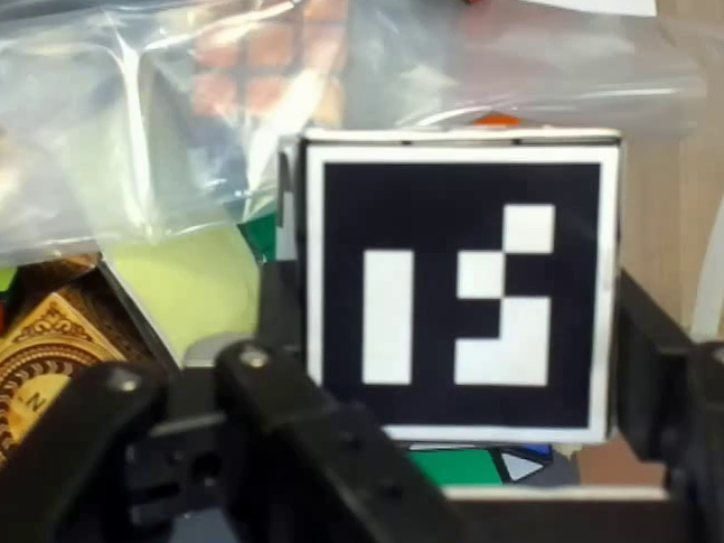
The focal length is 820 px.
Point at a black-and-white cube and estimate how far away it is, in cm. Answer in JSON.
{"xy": [455, 221], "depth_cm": 14.2}
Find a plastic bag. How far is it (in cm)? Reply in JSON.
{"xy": [53, 116], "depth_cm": 25.7}
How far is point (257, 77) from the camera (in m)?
0.276
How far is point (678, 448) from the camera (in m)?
0.125
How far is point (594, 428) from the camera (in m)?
0.147
